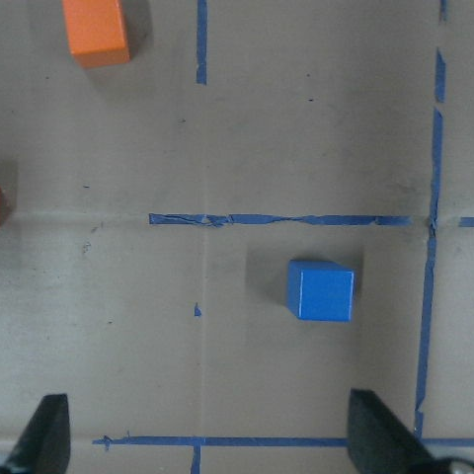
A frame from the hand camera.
**If this photo were rotated 360 degrees, which side would the blue block at (320, 285) be on, left or right?**
Right

**For a narrow frame that holds only half the photo, left or right, which half should go in so the blue block at (320, 285) is included?**
Right

